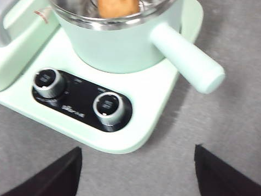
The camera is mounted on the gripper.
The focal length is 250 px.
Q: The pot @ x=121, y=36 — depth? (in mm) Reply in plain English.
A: 251 millimeters.
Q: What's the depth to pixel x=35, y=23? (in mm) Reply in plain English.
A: I'd estimate 325 millimeters.
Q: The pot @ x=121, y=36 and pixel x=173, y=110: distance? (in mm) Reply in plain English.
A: They're about 142 millimeters apart.
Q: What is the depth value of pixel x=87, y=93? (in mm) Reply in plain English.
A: It's about 303 millimeters away.
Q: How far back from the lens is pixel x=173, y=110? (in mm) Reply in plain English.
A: Maybe 344 millimeters.
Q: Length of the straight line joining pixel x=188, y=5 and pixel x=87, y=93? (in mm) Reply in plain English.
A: I get 193 millimeters.
